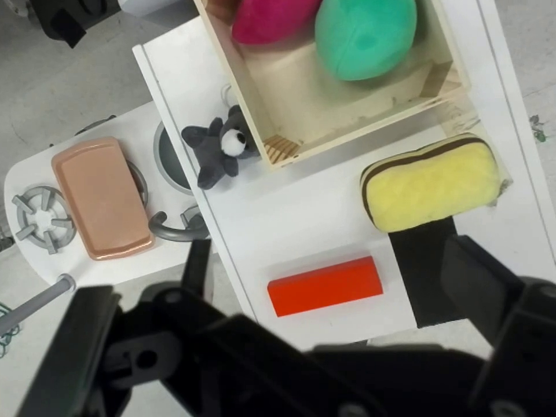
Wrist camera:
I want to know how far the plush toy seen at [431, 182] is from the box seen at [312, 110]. The distance is about 10.6cm.
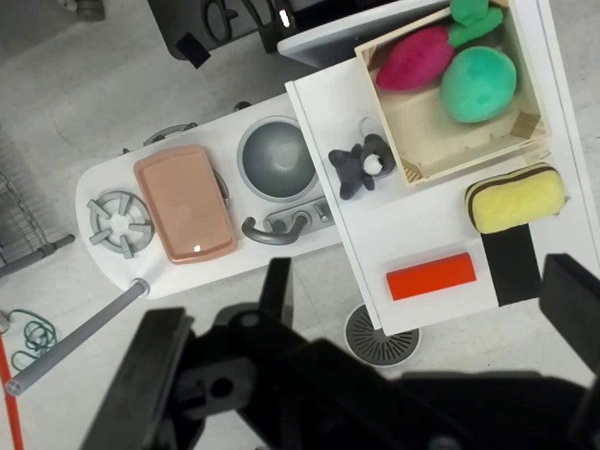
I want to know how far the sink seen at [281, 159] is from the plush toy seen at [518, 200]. The distance is about 53.7cm.
